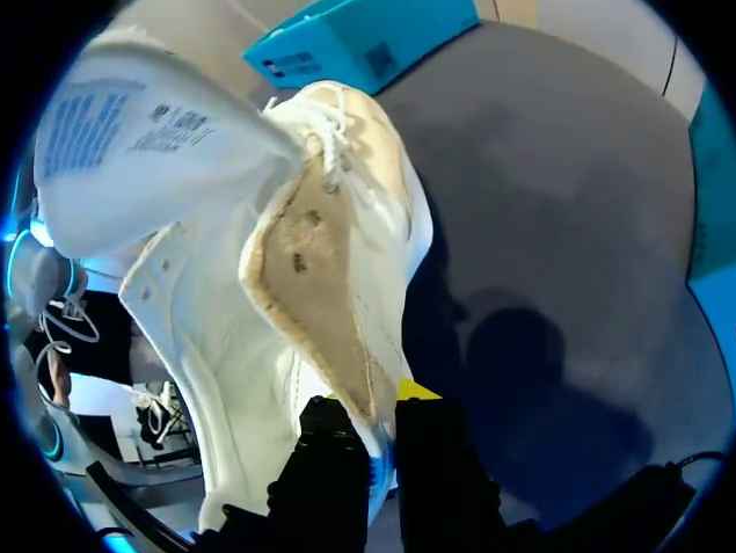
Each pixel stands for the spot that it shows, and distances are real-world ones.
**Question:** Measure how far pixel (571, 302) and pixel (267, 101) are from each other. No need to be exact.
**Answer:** approx. 0.64 m

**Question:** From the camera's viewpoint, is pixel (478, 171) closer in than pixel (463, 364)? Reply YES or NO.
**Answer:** NO

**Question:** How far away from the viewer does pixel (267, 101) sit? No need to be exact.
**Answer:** approx. 0.42 m

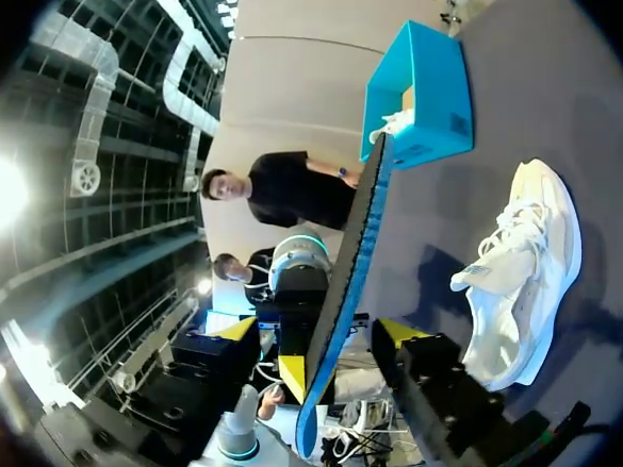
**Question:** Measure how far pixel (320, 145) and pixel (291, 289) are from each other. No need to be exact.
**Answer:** approx. 1.67 m

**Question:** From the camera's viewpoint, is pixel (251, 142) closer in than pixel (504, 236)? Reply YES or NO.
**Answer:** NO

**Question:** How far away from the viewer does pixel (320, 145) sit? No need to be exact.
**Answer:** approx. 1.71 m

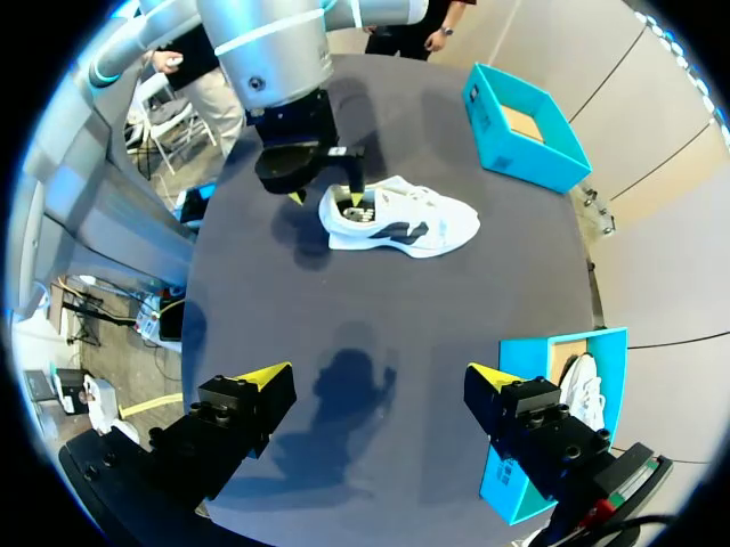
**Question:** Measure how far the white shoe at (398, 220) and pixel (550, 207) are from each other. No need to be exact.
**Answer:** approx. 0.47 m

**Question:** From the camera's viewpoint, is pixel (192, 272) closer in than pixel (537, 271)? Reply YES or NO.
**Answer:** YES

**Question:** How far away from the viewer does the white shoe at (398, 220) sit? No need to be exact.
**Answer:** approx. 0.36 m

